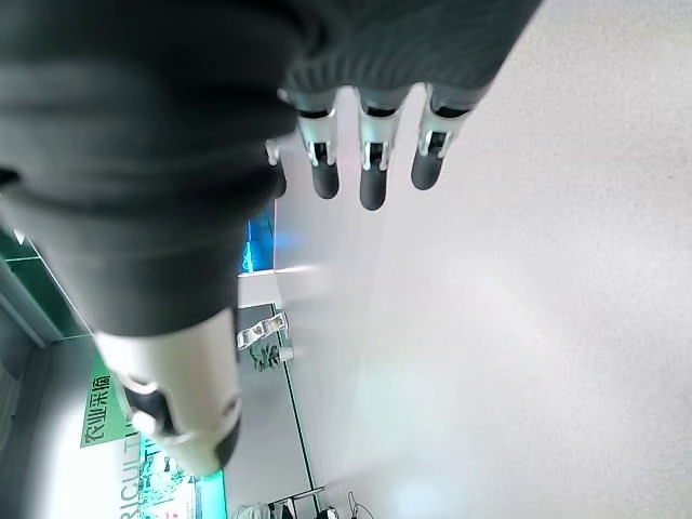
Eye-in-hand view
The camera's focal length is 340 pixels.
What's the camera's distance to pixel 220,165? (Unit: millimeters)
It's roughly 54 millimeters from the lens.
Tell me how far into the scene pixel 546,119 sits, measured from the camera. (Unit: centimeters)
Roughly 19.6 centimeters.
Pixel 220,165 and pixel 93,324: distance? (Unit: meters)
Looks like 0.038 meters.
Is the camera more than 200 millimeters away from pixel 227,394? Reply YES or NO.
NO
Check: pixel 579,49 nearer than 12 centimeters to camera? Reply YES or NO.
NO
